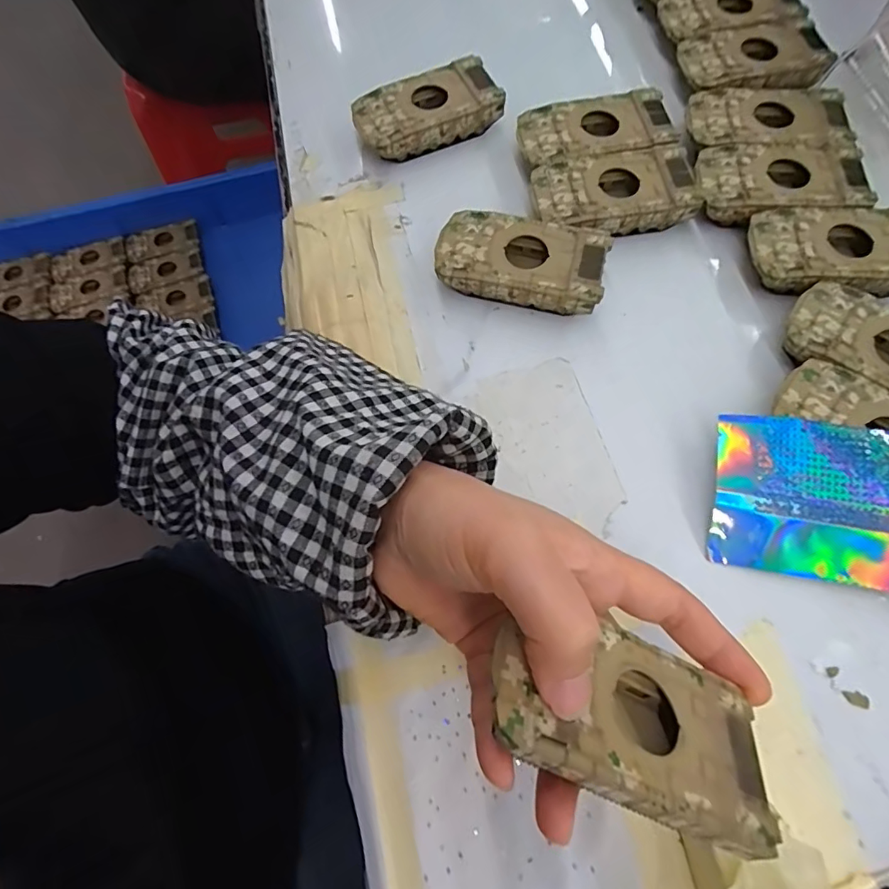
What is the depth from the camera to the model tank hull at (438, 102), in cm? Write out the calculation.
Edges: (359, 139), (503, 89)
True span across the view ≈ 10.4 cm
Span in pixels = √((503 - 359)² + (139 - 89)²) = 152 px
Focal length ≈ 500 px
Depth = focal length · true span / span in pixels = 500 · 10.4 / 152 = 34.2 cm
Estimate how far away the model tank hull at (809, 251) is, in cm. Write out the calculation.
Edges: (748, 249), (888, 251)
True span across the view ≈ 8.3 cm
Span in pixels = √((888 - 748)² + (251 - 249)²) = 140 px
Depth = focal length · true span / span in pixels = 500 · 8.3 / 140 = 29.6 cm
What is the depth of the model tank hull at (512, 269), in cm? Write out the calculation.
Edges: (434, 248), (602, 278)
True span across the view ≈ 10.2 cm
Span in pixels = √((602 - 434)² + (278 - 248)²) = 171 px
Depth = focal length · true span / span in pixels = 500 · 10.2 / 171 = 29.8 cm
